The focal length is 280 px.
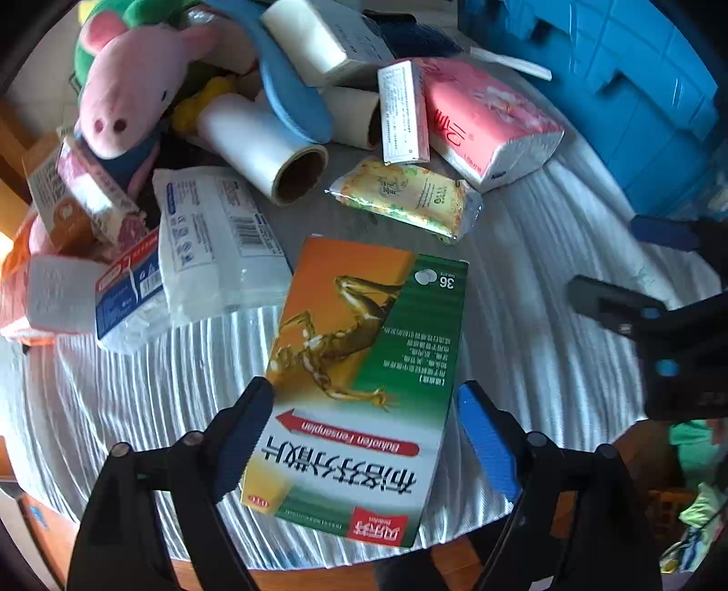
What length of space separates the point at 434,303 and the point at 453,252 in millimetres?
58

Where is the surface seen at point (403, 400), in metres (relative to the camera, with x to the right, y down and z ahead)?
(0.017, 0.039, 0.109)

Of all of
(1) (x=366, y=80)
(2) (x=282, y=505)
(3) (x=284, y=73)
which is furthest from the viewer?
(1) (x=366, y=80)

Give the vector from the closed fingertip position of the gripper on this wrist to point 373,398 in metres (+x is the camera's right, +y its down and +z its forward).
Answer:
(0.005, 0.003, -0.021)

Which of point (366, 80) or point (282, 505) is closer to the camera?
point (282, 505)

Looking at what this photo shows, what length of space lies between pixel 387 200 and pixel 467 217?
0.052 meters

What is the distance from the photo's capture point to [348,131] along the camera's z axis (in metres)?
0.167

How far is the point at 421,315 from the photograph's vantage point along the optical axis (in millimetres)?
122

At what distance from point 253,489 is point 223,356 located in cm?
7.6

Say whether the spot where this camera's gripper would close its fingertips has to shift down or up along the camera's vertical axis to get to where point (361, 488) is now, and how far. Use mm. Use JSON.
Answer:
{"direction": "down", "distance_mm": 40}

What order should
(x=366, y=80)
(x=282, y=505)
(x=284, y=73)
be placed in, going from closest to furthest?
(x=282, y=505)
(x=284, y=73)
(x=366, y=80)

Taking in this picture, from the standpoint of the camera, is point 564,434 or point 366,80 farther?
point 366,80

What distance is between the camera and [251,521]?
0.369ft

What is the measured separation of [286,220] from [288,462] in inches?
5.35

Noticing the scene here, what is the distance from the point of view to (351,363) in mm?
115

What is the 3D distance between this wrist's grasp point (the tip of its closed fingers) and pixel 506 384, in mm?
84

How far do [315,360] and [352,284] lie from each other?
3.8cm

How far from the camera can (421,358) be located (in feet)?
0.377

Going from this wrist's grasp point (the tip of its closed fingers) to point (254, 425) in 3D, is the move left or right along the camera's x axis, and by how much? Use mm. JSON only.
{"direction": "left", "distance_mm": 38}

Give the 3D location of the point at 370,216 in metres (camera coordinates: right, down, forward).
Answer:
(0.006, -0.056, 0.171)

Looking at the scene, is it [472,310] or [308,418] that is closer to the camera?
[308,418]

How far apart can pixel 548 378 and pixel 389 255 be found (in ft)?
0.399

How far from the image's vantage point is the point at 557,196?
0.178m

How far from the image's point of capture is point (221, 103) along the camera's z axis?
0.466ft

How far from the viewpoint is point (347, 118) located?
0.158 meters

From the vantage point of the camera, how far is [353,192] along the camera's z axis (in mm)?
157

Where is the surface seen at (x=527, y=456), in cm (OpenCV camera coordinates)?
(4.9, 4.5, 6.4)
